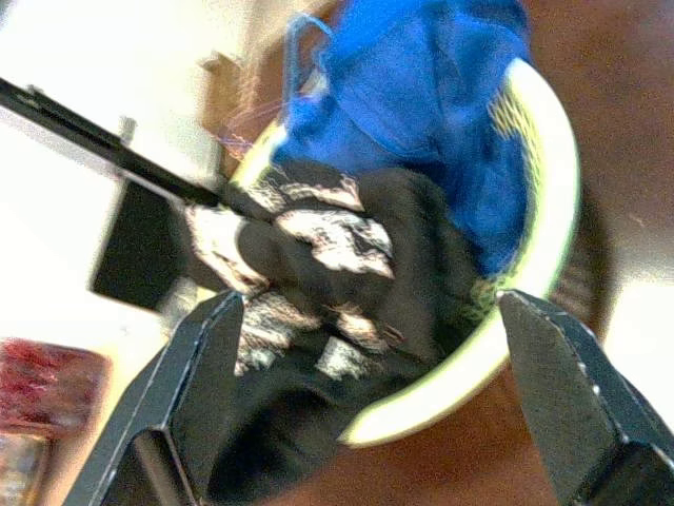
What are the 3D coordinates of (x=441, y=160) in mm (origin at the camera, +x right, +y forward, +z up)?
(67, 276, 58)

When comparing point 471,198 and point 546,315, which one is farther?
point 471,198

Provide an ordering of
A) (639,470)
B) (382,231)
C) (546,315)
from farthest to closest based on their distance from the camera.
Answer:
(382,231)
(546,315)
(639,470)

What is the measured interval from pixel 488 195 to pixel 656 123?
126 millimetres

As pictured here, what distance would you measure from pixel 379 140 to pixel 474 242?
0.092 metres

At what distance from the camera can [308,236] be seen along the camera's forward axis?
0.830 feet

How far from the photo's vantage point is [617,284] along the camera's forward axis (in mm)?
260

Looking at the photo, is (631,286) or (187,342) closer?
(187,342)

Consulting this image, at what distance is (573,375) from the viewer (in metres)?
0.077

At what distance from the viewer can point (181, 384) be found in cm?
7.2

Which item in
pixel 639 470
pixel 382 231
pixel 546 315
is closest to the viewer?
pixel 639 470

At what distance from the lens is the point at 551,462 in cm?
8.5

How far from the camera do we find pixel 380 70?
28.1 cm

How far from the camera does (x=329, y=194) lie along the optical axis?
270 mm

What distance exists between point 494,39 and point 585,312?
0.576ft

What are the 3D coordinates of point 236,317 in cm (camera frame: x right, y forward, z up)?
(-2.5, 10.5, -1.6)

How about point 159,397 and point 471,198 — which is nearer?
point 159,397

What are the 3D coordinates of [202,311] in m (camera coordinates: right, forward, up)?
(-0.029, 0.092, -0.013)

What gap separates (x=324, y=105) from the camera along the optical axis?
0.333 metres

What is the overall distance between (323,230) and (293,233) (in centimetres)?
2.1

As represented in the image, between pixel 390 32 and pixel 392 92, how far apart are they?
0.138ft

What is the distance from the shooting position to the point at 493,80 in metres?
0.256
